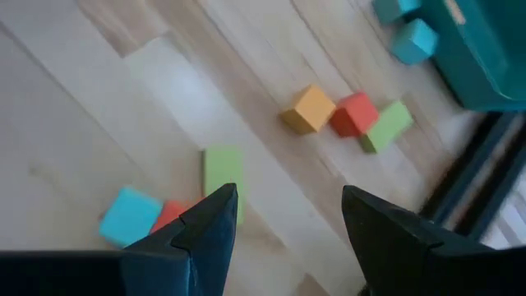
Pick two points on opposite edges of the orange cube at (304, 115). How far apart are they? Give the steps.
True size ≈ 4.3 cm
Edges: (291, 129), (325, 95)
Size in pixels = √((325 - 291)² + (129 - 95)²) = 48 px
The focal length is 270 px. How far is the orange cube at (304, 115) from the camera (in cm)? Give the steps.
Depth = focal length · true size / size in pixels = 270 · 4.3 / 48 = 24.2 cm
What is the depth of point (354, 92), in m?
0.272
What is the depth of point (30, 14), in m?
0.187
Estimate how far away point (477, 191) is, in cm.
29.8
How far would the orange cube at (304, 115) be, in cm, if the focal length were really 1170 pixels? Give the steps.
Depth = focal length · true size / size in pixels = 1170 · 4.3 / 48 = 104.8 cm
